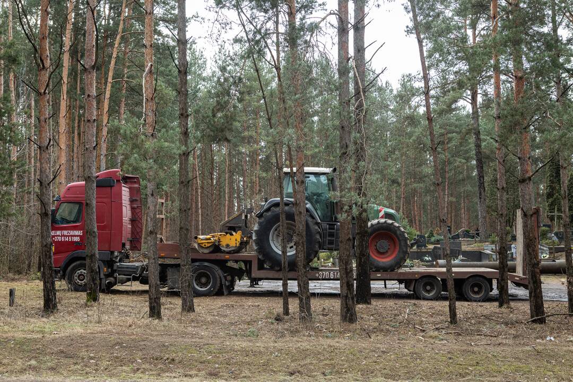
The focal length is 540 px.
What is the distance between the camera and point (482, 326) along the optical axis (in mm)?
10109

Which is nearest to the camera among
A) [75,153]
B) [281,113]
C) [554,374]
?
[554,374]

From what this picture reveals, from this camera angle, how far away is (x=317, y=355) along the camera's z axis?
7539mm

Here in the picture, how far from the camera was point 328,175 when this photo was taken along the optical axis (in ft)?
48.5

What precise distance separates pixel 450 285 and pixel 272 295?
734cm

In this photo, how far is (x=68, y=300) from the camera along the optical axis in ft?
43.5

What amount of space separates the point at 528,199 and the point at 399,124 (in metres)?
2.94

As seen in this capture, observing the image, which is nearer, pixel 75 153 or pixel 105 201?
pixel 105 201

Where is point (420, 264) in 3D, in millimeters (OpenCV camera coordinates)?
(5585, 3063, 22438)

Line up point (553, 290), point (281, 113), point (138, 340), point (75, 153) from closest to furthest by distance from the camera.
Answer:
1. point (138, 340)
2. point (281, 113)
3. point (553, 290)
4. point (75, 153)

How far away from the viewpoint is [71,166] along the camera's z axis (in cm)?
2881

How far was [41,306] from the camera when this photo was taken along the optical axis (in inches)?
485

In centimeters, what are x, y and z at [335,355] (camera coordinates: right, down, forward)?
(68, 231, 754)

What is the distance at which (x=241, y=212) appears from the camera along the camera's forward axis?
15.7 meters

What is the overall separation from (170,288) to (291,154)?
22.9ft

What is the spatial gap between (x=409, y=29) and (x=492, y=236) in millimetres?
26903

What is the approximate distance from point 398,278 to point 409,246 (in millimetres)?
957

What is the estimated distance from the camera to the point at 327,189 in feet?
49.6

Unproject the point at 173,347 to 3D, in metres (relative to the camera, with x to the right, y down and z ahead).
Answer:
(-1.66, 2.30, 7.91)

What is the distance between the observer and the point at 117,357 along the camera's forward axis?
24.5ft

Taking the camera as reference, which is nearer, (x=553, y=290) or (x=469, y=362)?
(x=469, y=362)

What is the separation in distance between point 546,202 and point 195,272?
33909 mm

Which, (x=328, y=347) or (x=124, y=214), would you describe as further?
(x=124, y=214)
